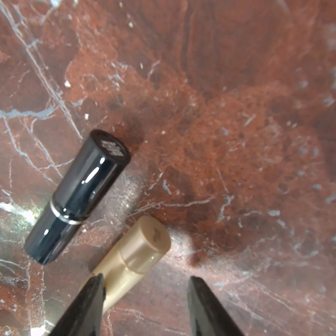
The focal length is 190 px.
- Which direction, left or right, aligns the end effector with the glossy black lipstick @ column 77, row 197?
1) right 2) left
- 2
- How far is the glossy black lipstick @ column 77, row 197 from where the picture was taken?
1) 3 in 2) 2 in
- 1
- Gripper pointing at the gold lipstick @ column 137, row 254 with under 1 in of offset from its axis?
1) Yes 2) No
- 1
- Which direction along the image's vertical axis must the gripper shift to point at the glossy black lipstick @ column 77, row 197?
1) up 2) down
- 1
